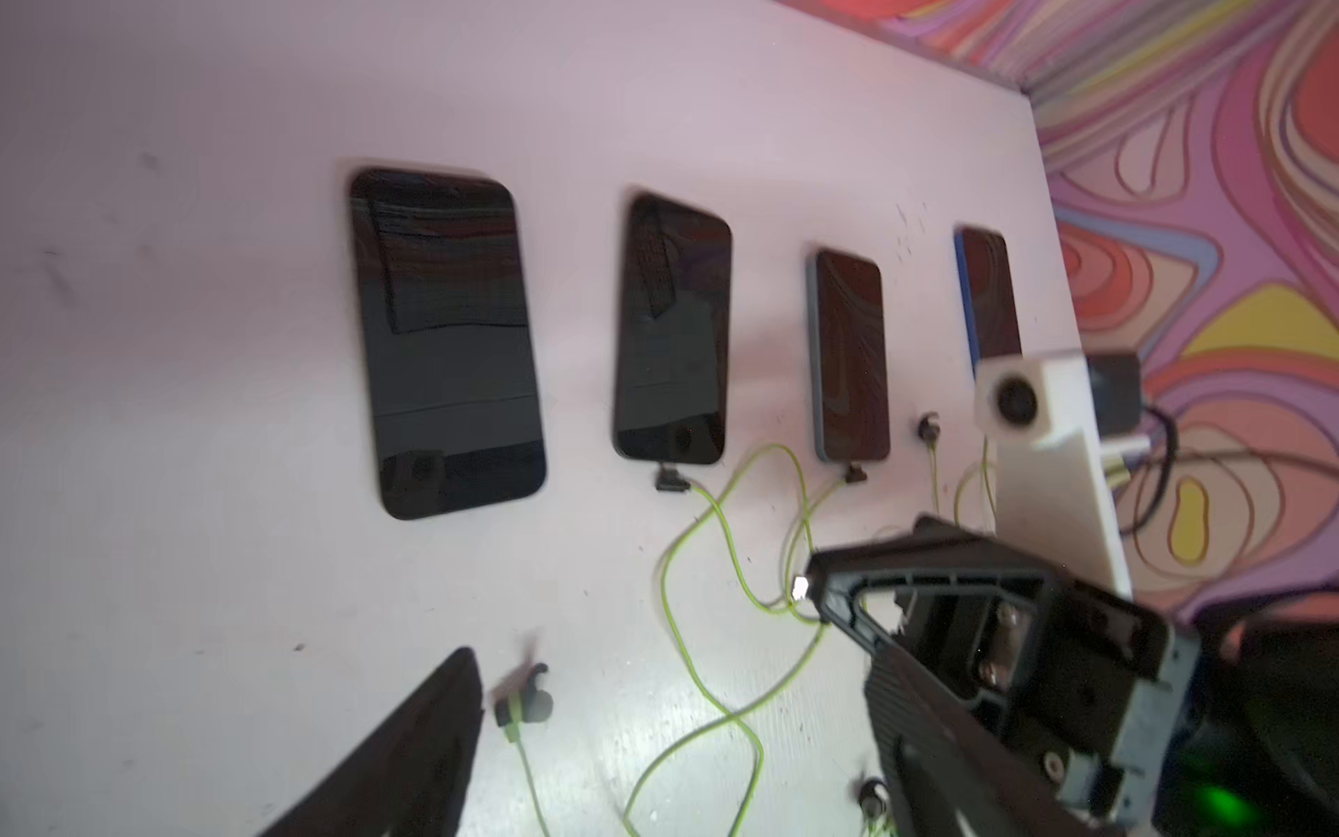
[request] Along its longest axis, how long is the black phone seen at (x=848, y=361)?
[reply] About 146 mm
